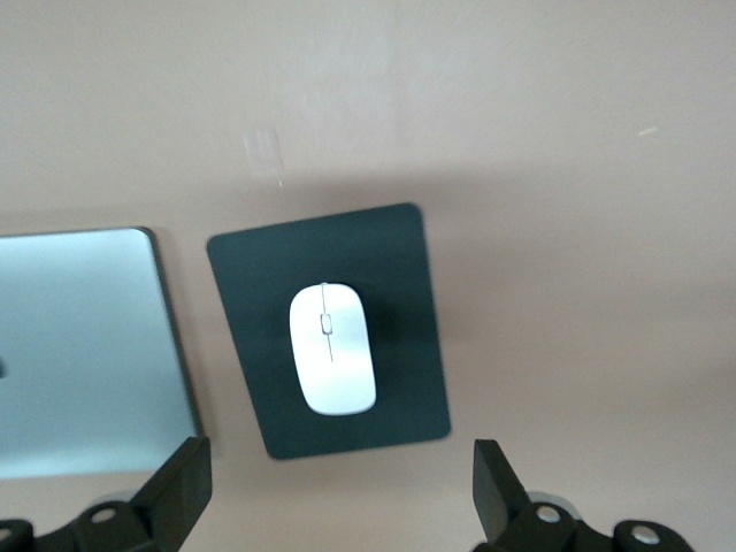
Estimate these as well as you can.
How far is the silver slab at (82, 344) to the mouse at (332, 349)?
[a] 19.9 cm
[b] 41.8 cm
[a]

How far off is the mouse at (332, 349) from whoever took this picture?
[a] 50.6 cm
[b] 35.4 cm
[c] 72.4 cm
[b]

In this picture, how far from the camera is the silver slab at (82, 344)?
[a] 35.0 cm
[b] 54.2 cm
[a]

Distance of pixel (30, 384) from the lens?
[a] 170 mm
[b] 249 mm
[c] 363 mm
[c]

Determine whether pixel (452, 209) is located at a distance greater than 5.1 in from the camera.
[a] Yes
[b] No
[a]

